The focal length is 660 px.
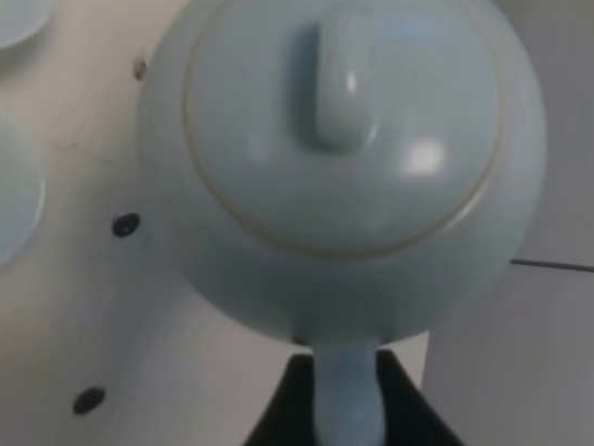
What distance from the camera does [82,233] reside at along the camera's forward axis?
0.26 meters

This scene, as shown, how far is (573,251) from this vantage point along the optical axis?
0.50 metres

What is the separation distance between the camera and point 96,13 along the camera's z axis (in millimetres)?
255

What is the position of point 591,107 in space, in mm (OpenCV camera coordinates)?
(226, -88, 507)

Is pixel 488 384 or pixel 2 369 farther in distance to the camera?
pixel 488 384

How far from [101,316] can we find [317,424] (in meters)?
0.19

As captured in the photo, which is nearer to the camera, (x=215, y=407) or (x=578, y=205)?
(x=215, y=407)

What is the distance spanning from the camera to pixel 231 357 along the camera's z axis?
0.993ft

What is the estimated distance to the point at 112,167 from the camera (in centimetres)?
26.1

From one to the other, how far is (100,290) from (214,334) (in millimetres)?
58

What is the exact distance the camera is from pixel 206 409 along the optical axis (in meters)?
0.29

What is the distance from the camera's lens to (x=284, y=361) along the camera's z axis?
1.059 feet

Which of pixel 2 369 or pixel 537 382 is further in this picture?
pixel 537 382

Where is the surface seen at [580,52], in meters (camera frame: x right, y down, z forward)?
(0.222, -0.134, 0.516)

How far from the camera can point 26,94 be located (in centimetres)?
23.9

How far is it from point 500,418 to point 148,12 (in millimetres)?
403

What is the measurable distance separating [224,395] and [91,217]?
102 mm

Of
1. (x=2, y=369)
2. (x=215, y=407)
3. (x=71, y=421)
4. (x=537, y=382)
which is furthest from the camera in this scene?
(x=537, y=382)

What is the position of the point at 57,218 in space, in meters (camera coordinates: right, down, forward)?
(-0.089, -0.002, 0.249)

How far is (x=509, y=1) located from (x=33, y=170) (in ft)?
1.32

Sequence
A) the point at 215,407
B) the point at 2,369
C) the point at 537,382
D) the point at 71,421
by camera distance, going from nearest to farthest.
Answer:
1. the point at 71,421
2. the point at 2,369
3. the point at 215,407
4. the point at 537,382

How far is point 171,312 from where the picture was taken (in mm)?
281

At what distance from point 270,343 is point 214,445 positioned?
0.05 metres
